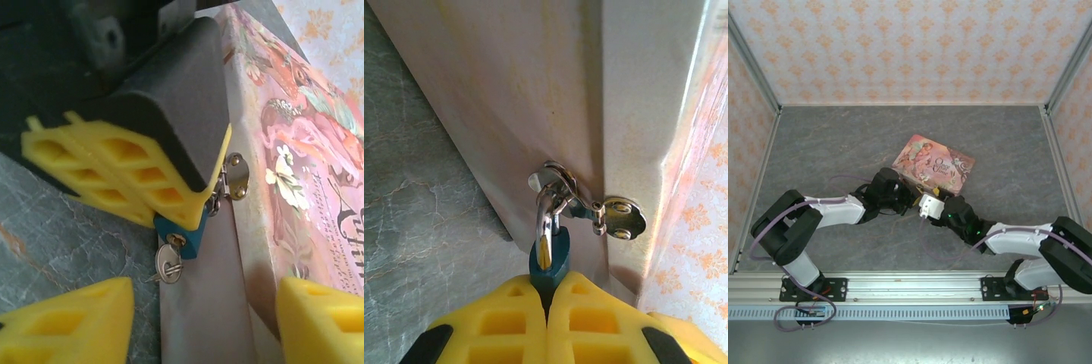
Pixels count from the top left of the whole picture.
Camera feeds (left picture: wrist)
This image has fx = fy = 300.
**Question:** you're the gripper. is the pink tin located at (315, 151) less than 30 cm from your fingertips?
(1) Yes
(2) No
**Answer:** 1

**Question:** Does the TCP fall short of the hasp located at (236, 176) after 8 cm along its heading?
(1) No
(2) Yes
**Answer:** 1

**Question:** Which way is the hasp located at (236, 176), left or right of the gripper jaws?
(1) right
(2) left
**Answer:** 1

